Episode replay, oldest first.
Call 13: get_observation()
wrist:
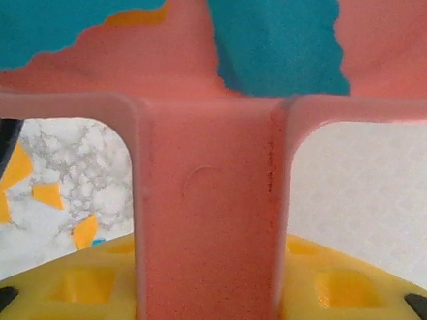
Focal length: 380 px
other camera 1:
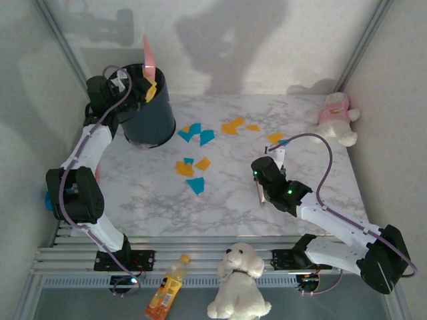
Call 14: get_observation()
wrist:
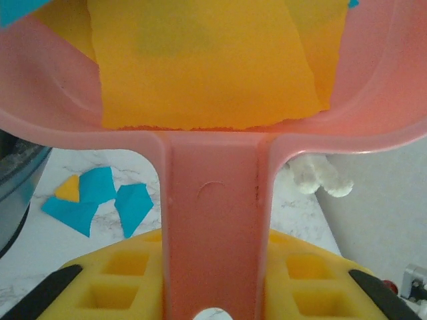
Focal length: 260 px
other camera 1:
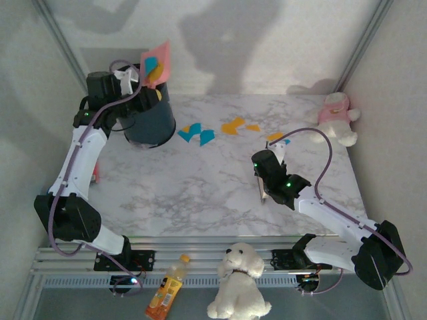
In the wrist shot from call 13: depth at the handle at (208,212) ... 6.1cm
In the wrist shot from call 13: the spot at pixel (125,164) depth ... 78.4cm
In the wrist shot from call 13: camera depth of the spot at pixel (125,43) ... 9.2cm
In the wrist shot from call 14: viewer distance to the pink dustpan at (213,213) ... 6.5cm
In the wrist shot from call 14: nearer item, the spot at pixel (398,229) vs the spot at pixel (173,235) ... the spot at pixel (173,235)
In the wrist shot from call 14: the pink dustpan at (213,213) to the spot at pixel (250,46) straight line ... 5.3cm
